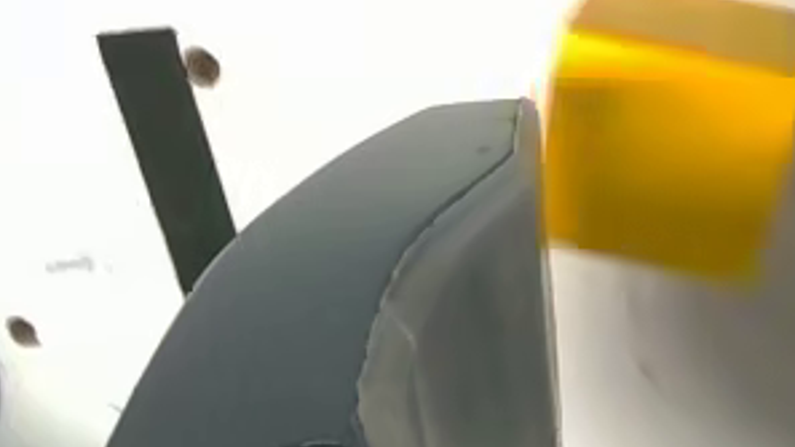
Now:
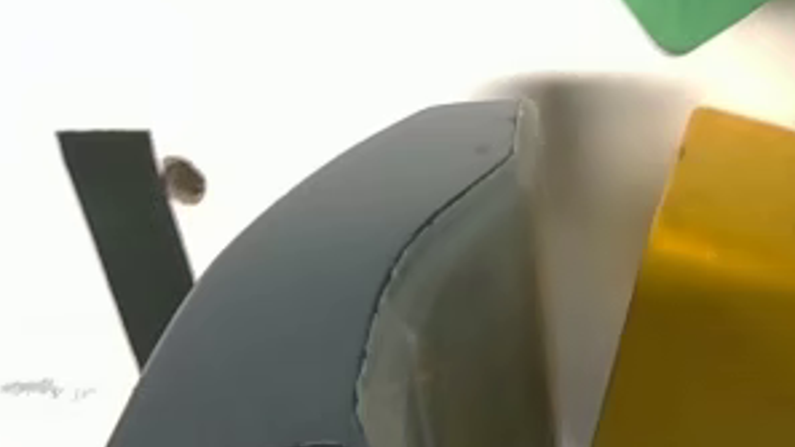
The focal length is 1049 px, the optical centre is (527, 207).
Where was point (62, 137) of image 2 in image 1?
[101, 39]
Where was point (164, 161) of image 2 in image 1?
[186, 53]
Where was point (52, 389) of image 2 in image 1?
[89, 265]
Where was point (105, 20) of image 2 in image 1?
out of view
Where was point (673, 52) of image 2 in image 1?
out of view
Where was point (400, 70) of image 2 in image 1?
out of view
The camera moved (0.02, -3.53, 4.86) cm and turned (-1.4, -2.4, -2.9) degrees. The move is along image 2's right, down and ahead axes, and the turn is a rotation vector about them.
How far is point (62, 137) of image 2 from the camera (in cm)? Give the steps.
In image 1: (101, 39)
Lens distortion: small
With the camera's turn undone = (101, 39) rotated by (1.4, 2.4, 2.9) degrees = (159, -5)
Parallax in y = -5 - 137 = -142 px
Pixels from centre = -5 - 207 = -212 px
Depth = (focal length * move down - pixels from centre * move ahead) / parallax = (1049 * (-3.53) - (-212) * 4.86) / (-142) = (-3702.97 - (-1030.32)) / (-142) = -2672.65 / (-142) = 18.8 cm
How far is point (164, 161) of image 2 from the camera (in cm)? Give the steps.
In image 1: (186, 53)
Lens distortion: small
With the camera's turn undone = (186, 53) rotated by (1.4, 2.4, 2.9) degrees = (241, 13)
Parallax in y = 13 - 161 = -148 px
Pixels from centre = 13 - 207 = -194 px
Depth = (focal length * move down - pixels from centre * move ahead) / parallax = (1049 * (-3.53) - (-194) * 4.86) / (-148) = (-3702.97 - (-942.84)) / (-148) = -2760.13 / (-148) = 18.6 cm
